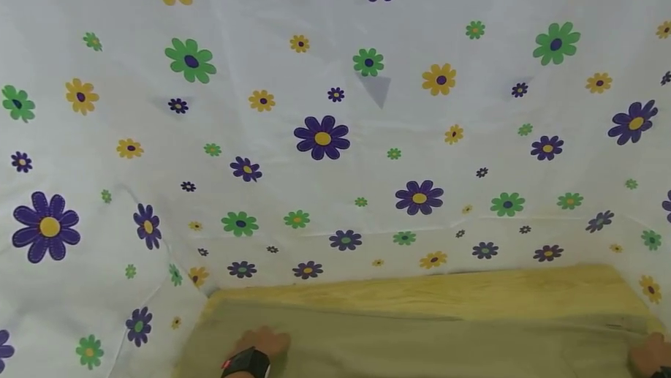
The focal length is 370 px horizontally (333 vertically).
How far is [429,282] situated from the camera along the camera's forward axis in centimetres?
89.3

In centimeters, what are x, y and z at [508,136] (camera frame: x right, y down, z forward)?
(33.0, -11.3, 67.5)

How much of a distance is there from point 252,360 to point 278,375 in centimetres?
16.7

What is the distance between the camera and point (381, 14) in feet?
1.85

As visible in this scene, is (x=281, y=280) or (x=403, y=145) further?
(x=281, y=280)

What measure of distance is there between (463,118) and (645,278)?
572 mm

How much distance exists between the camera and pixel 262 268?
92.4 centimetres

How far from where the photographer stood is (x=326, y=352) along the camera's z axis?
0.74m

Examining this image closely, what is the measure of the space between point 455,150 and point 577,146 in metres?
0.24

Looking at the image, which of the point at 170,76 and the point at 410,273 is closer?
the point at 170,76

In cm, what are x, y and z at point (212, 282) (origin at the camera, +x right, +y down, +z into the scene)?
(-29.5, 25.5, 97.8)

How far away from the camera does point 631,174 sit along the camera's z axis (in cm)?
68.2

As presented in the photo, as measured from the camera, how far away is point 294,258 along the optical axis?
2.920 ft

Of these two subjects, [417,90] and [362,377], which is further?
[362,377]

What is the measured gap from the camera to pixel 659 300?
669 millimetres

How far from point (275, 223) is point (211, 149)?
0.695 ft

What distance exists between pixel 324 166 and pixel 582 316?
63.3 centimetres

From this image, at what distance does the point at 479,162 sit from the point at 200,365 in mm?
699

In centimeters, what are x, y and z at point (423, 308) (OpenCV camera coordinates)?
(19.8, 30.1, 82.0)

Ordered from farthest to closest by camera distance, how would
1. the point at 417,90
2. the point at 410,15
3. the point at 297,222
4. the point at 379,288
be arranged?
the point at 379,288 → the point at 297,222 → the point at 417,90 → the point at 410,15

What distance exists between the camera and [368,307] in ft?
2.77

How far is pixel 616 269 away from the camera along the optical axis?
79.6 centimetres

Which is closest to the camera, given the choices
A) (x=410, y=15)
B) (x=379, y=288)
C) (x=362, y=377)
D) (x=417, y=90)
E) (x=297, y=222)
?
(x=410, y=15)
